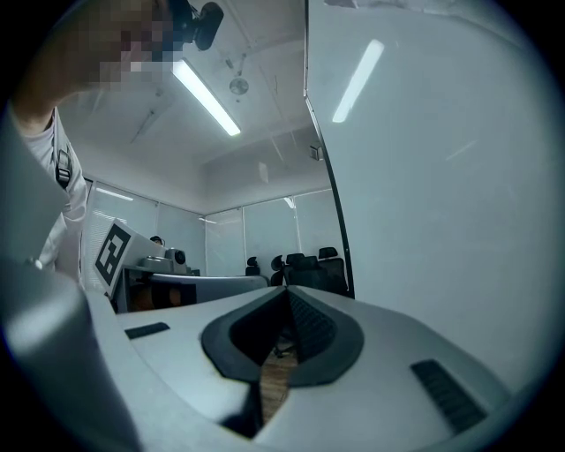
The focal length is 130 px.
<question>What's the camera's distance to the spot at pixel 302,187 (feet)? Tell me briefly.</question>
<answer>About 8 feet from the camera.</answer>
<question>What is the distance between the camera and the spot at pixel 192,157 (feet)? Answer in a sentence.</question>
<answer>It's about 9 feet away.</answer>
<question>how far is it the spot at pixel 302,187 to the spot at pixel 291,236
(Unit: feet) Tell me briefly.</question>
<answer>Best guess: 3 feet.</answer>
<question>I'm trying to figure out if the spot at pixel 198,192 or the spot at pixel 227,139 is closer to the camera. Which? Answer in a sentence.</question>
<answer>Pretty sure it's the spot at pixel 227,139.</answer>
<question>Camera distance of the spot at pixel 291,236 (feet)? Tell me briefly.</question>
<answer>Close to 8 feet.</answer>
